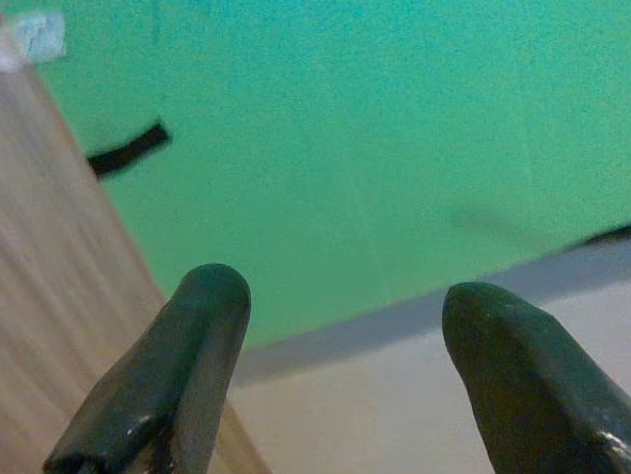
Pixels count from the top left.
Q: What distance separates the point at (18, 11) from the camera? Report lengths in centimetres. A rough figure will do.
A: 26 centimetres
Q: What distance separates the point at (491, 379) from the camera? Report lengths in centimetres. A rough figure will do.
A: 8 centimetres
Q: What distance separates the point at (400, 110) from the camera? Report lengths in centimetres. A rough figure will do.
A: 30 centimetres
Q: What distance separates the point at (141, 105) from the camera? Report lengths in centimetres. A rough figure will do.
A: 29 centimetres
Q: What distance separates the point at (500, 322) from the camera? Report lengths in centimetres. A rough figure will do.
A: 8 centimetres
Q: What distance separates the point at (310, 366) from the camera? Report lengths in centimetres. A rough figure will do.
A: 42 centimetres
